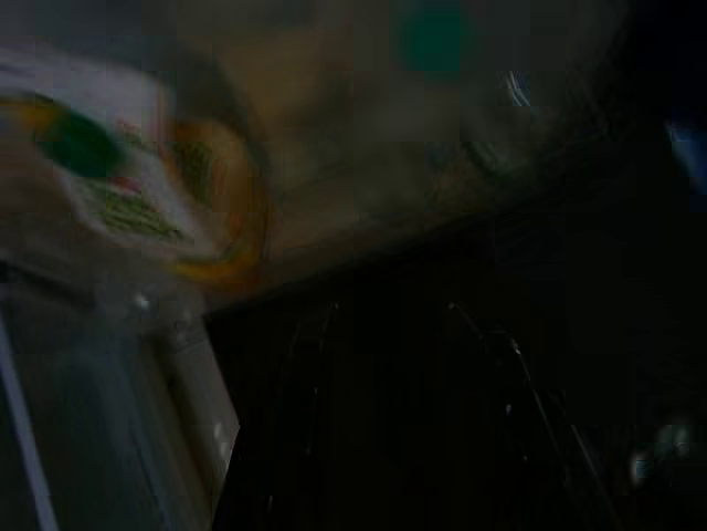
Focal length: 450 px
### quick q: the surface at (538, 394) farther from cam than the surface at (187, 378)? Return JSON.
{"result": false}

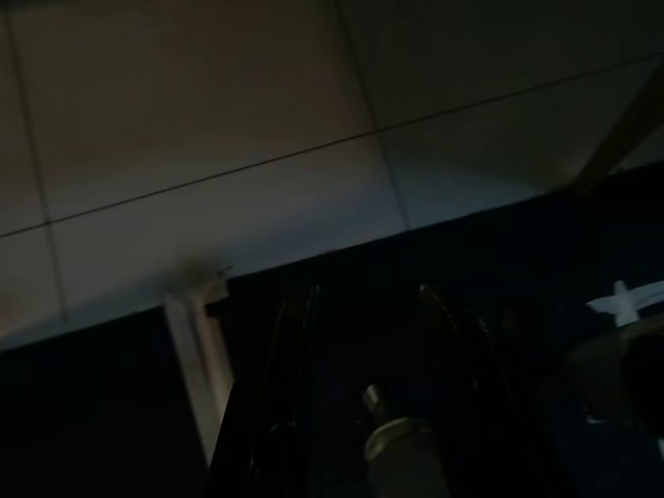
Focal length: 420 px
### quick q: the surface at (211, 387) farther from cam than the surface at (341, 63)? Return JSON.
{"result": false}

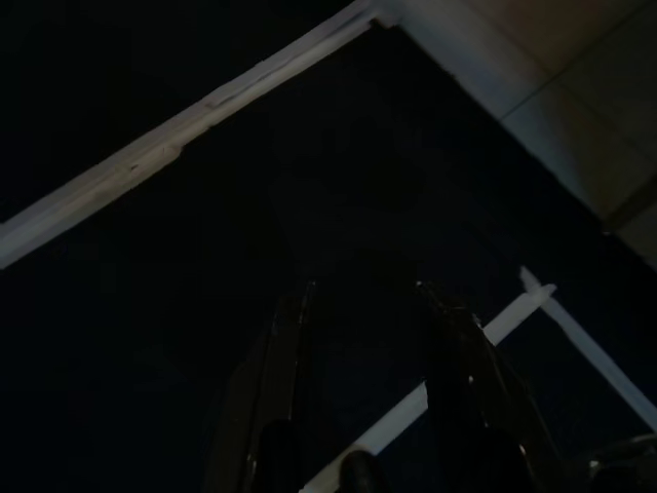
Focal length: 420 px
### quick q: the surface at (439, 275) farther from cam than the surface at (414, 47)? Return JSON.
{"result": false}

